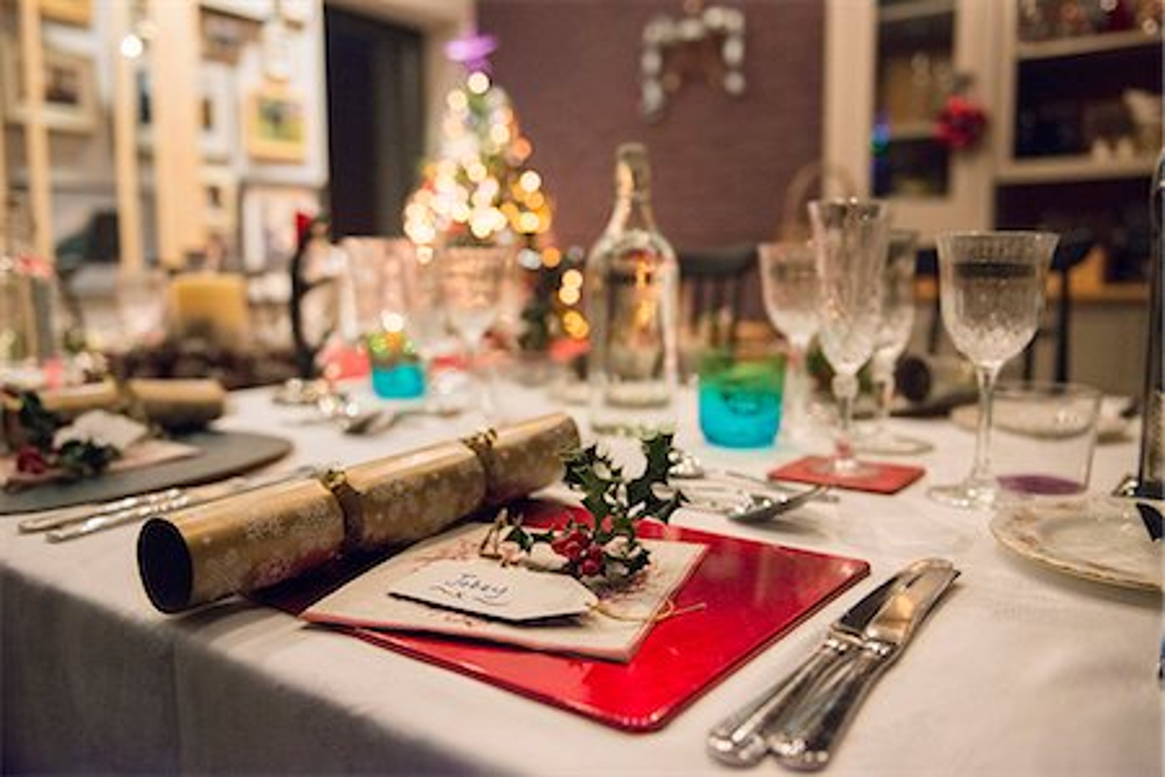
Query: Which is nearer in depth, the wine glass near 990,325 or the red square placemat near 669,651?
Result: red square placemat
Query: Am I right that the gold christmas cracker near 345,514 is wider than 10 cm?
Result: no
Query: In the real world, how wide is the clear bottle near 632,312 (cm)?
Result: 7.9
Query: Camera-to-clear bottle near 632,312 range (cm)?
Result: 127.9
